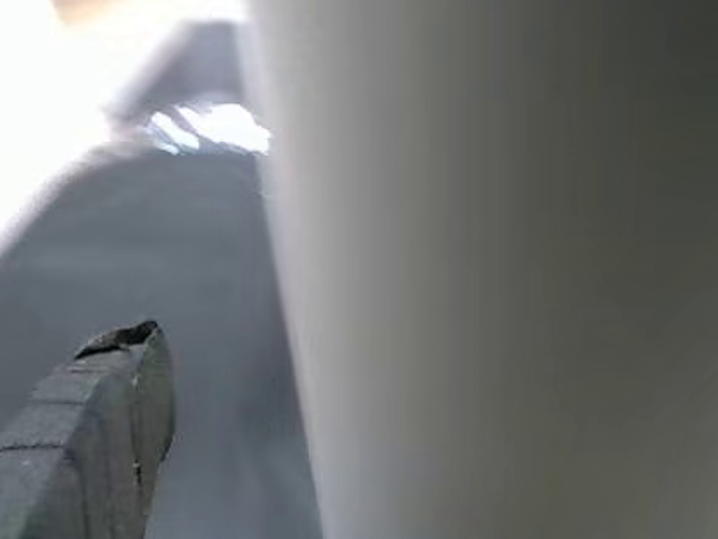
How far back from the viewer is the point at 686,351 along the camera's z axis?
0.042 meters

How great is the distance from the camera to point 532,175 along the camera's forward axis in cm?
3.8

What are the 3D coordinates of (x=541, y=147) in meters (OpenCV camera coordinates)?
(0.010, -0.006, 0.037)

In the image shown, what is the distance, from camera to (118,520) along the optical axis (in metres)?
0.073

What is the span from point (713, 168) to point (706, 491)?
0.025 metres

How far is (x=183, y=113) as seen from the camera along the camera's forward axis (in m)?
0.506

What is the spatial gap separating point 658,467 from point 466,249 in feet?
0.068

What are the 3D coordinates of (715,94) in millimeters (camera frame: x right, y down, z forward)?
(17, -8, 35)

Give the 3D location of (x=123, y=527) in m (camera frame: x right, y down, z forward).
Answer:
(-0.026, 0.028, 0.074)

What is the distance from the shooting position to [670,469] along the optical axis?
4.8 cm

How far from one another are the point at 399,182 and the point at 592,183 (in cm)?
1.1

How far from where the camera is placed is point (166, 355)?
0.093 m

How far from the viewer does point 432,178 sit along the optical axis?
40 millimetres

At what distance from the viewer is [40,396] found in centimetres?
7.6

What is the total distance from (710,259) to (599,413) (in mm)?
12

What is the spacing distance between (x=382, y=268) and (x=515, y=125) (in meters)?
0.013

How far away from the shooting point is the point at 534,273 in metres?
0.041
